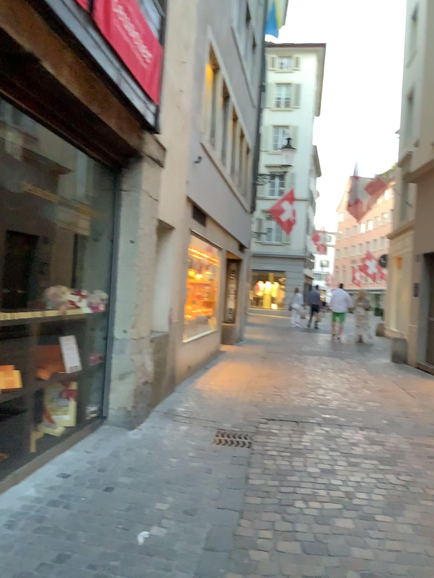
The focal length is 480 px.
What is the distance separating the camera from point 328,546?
2.65m

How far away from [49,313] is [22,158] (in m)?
1.27

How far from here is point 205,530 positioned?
2.77 m

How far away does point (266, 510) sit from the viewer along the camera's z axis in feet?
10.0

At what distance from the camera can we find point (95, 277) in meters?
4.61

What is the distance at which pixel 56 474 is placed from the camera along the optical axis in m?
3.32

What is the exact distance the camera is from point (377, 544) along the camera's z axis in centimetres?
269

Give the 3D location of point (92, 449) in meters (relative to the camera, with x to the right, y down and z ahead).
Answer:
(-0.99, 1.34, 3.88)

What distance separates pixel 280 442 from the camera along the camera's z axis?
4512mm

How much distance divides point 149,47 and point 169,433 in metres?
3.37

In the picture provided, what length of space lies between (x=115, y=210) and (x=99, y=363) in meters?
1.45

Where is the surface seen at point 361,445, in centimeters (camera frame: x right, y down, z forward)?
(136, 151, 451)

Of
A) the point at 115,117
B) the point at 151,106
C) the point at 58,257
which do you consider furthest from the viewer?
the point at 58,257

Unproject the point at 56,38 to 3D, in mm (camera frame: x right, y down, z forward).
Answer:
(-952, -1459, 2887)

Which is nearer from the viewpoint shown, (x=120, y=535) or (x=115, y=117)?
(x=120, y=535)

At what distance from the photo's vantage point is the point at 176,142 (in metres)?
4.96

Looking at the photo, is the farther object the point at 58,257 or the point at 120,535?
the point at 58,257

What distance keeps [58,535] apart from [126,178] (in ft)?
10.1

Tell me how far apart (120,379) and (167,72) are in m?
2.94

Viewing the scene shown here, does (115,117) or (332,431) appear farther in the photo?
(332,431)

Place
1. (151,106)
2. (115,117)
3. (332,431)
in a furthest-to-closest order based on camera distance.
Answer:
(332,431) → (151,106) → (115,117)

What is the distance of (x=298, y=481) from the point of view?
357cm

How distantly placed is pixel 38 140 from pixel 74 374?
77.8 inches
